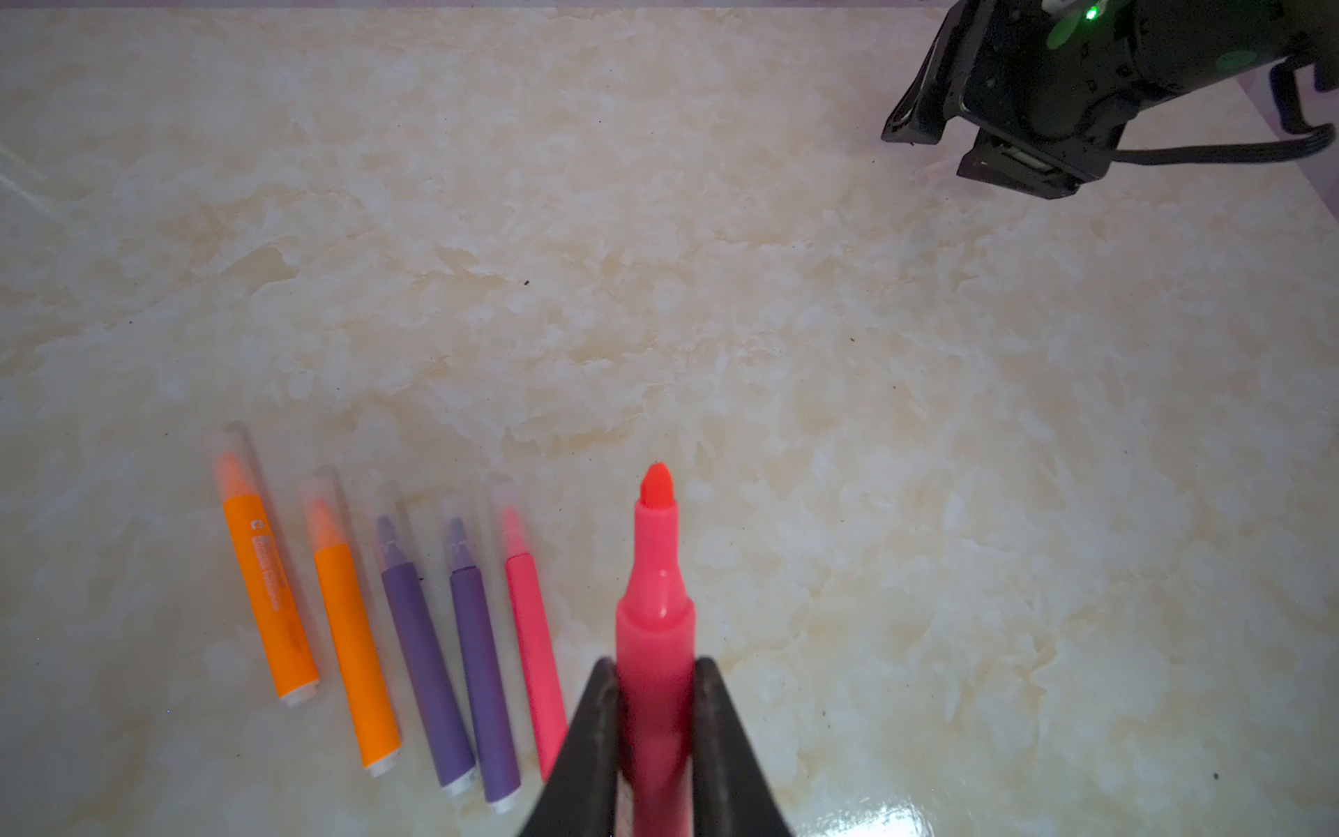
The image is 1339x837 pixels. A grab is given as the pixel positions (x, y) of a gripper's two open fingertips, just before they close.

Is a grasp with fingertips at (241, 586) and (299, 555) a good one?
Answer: Yes

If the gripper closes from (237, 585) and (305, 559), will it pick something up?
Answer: Yes

